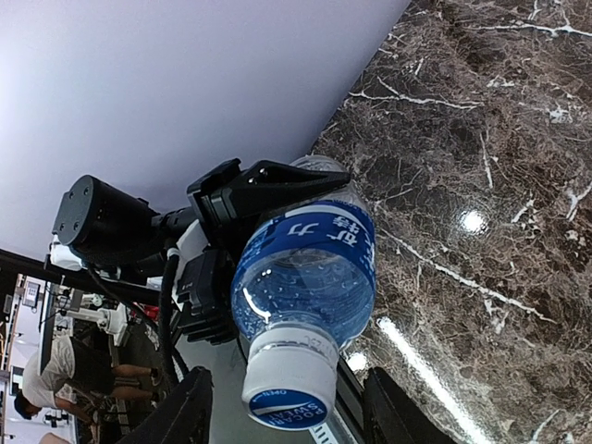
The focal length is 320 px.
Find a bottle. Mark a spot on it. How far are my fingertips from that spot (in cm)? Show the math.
Where the fingertips would meet: at (288, 383), depth ≈ 9.4 cm
Bottle: at (305, 279), depth ≈ 12.1 cm
Ahead = object depth − fingertip depth = 12.1 − 9.4 = 2.7 cm
Right of the fingertips ≈ 0.7 cm
Down from the fingertips ≈ -3.0 cm
Total distance = √(ahead² + right² + down²) = √(2.7² + 0.7² + (-3.0)²) = 4.1 cm
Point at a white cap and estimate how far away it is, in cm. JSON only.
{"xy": [290, 381], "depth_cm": 8.6}
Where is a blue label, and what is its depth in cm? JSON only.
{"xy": [284, 409], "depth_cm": 8.8}
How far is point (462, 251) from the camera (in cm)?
35.7
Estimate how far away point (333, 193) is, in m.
0.200
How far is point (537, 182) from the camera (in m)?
0.299
